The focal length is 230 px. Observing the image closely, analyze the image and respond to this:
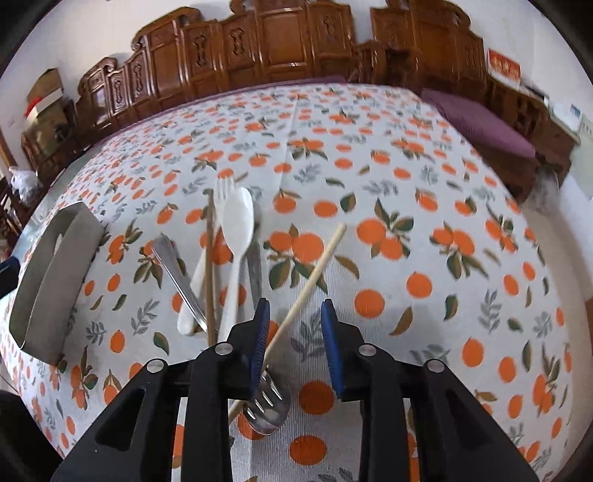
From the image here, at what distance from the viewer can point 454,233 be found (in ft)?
0.560

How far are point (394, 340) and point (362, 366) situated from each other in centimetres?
7.5

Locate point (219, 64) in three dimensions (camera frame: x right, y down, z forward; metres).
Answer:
(-0.407, -1.004, 0.879)

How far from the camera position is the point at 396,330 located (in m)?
0.132

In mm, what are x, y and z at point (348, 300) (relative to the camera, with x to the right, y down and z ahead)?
(36, 34, 150)

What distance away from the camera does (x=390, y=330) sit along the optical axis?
13.4 centimetres

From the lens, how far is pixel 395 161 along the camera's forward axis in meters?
0.239

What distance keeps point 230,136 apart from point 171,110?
1.059 metres

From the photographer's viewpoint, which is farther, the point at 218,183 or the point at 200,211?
the point at 218,183

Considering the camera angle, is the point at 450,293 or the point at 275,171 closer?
the point at 450,293

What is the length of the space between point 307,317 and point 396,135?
0.941ft

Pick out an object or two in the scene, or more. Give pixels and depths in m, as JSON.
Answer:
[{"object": "metal spoon bowl", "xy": [269, 423], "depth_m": 0.100}, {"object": "pale chopstick", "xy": [311, 282], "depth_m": 0.161}, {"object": "metal fork", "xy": [267, 399], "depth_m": 0.110}]

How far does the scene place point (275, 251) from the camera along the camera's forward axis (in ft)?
0.591

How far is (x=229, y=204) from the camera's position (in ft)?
0.642

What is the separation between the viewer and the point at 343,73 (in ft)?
2.890

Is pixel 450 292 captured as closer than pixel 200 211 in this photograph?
Yes

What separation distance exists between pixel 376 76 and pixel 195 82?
102.1 cm

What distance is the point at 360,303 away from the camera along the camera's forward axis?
14.8cm
